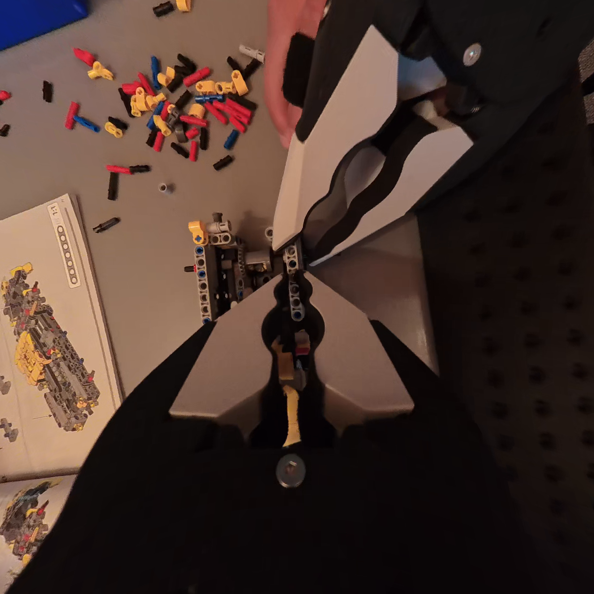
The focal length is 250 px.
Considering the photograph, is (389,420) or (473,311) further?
(473,311)

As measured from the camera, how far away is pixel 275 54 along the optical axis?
11.7cm

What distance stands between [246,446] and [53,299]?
28.8cm

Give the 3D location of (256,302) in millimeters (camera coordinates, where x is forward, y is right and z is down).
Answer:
(105, -17, 2)

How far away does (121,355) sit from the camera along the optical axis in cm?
23.1

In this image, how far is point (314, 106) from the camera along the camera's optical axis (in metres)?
0.094

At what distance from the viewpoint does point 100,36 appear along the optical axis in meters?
0.220

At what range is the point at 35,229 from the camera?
237 millimetres

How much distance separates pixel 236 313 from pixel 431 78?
13.3cm

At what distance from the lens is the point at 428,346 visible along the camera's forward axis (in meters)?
0.187

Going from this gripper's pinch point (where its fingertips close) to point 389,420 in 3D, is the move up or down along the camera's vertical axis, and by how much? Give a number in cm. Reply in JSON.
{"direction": "down", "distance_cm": 4.6}

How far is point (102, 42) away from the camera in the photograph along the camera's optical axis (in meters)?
0.220

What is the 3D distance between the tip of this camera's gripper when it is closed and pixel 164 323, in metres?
0.142

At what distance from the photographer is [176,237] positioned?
217mm

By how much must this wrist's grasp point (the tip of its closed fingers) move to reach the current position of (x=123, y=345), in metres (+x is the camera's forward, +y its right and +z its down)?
(0.077, -0.160, 0.059)

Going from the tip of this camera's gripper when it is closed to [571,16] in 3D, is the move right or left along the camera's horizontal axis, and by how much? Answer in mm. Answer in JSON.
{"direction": "right", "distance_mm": 90}

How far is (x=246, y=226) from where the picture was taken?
0.206 meters

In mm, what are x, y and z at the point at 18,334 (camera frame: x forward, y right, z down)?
(246, -275, 37)

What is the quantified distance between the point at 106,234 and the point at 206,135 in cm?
12.7

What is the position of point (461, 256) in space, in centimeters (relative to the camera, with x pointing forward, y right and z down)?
(16.3, 10.8, -2.7)

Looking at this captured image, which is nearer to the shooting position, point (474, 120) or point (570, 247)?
point (474, 120)

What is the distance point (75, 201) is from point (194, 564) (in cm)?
29.9

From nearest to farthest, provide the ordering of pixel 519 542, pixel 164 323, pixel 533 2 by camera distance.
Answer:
pixel 519 542 < pixel 533 2 < pixel 164 323

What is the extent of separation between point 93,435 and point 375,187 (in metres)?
0.318

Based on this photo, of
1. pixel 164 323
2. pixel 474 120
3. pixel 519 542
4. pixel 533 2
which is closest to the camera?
pixel 519 542

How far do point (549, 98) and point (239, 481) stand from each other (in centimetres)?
24.8
